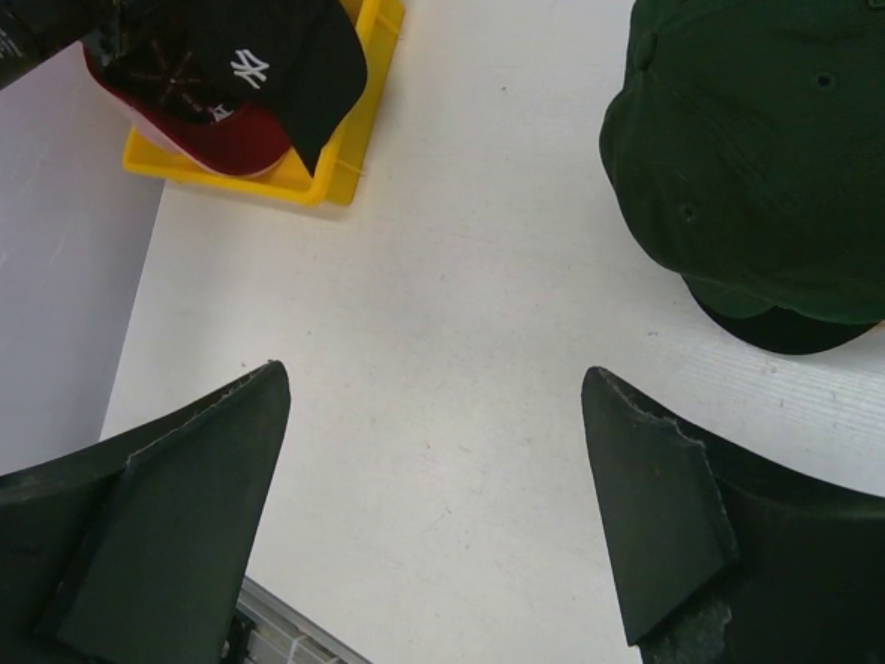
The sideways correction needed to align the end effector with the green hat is 11.1 centimeters to the right.
